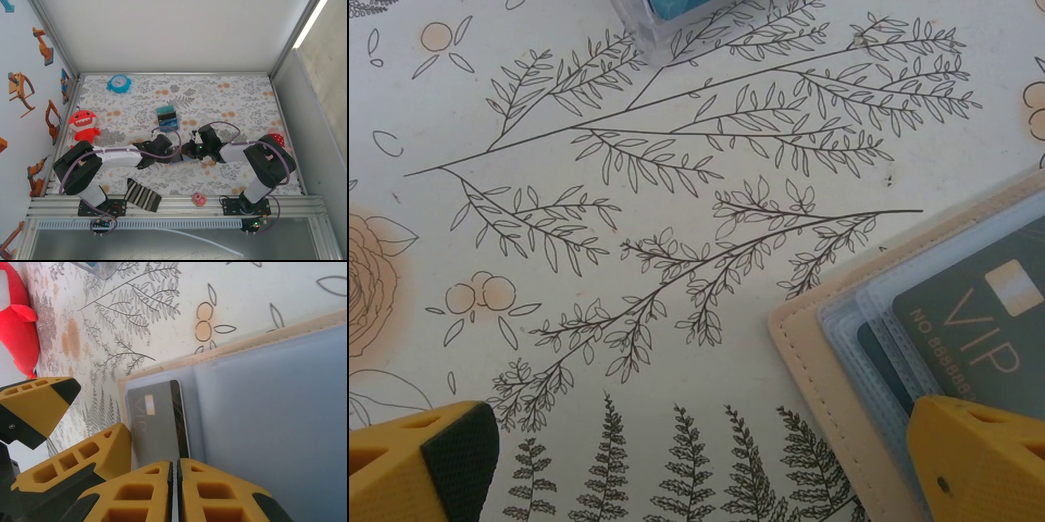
For the fingers to point straight at the dark VIP card located at <969, 326>, how much horizontal and vertical travel is needed?
Answer:
right by 6.0 centimetres and up by 1.8 centimetres
How much further along its pointing direction must the tool tip go to reach the level of the dark VIP card located at <969, 326>?
Answer:
1.0 centimetres
